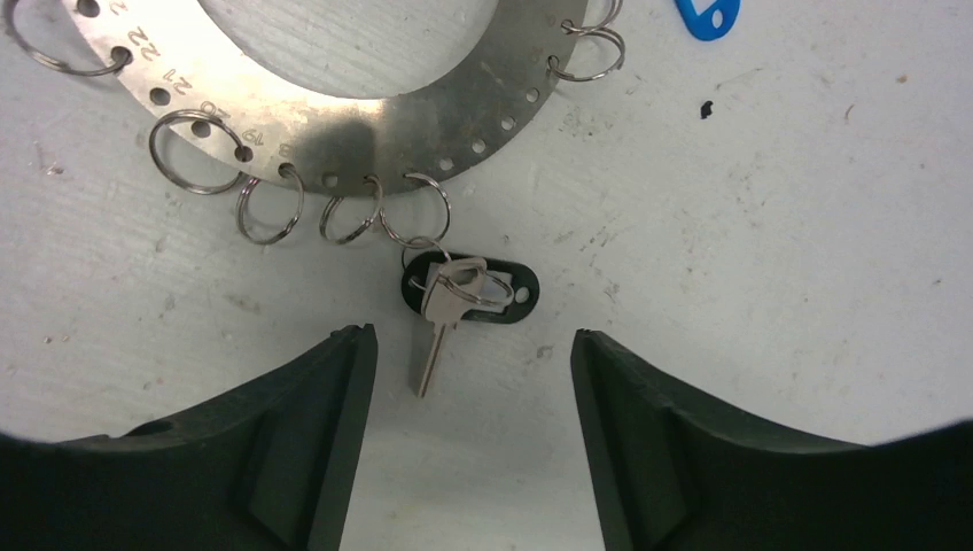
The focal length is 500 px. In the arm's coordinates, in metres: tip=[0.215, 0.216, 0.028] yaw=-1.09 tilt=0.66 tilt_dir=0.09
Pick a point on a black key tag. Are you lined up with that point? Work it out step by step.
Black key tag: pixel (524, 281)
Going straight down, the gripper lands at: (458, 315)
Gap right in the image ≈ 0.025 m
Gap up in the image ≈ 0.009 m
Image right, in the arm's axes = (cos(yaw), sin(yaw)) = (cos(-1.09), sin(-1.09)) = (0.462, -0.887)
Image up, in the arm's axes = (-sin(yaw), cos(yaw)) = (0.887, 0.462)
Move = gap right * image right + gap up * image up = 0.025 * (0.462, -0.887) + 0.009 * (0.887, 0.462) = (0.020, -0.018) m
New position = tip + move = (0.215, 0.216) + (0.020, -0.018) = (0.235, 0.198) m
Length of the move = sqrt(0.020^2 + (-0.018)^2) = 0.027 m
Lined up (within 0.02 m)? 0.027 >= 0.02, so no
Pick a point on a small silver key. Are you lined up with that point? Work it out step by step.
Small silver key: pixel (444, 307)
Going straight down, the gripper lands at: (458, 315)
Gap right in the image ≈ -0.005 m
Gap up in the image ≈ 0.004 m
Image right, in the arm's axes = (cos(yaw), sin(yaw)) = (cos(-1.09), sin(-1.09)) = (0.462, -0.887)
Image up, in the arm's axes = (-sin(yaw), cos(yaw)) = (0.887, 0.462)
Move = gap right * image right + gap up * image up = -0.005 * (0.462, -0.887) + 0.004 * (0.887, 0.462) = (0.001, 0.006) m
New position = tip + move = (0.215, 0.216) + (0.001, 0.006) = (0.216, 0.222) m
Length of the move = sqrt(0.001^2 + 0.006^2) = 0.006 m
Lined up (within 0.02 m)? 0.006 < 0.02, so yes
